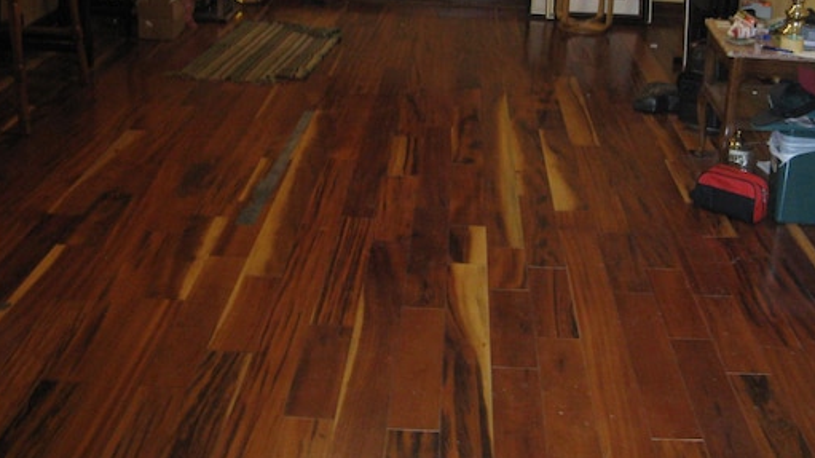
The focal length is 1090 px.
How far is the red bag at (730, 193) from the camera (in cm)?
396.5
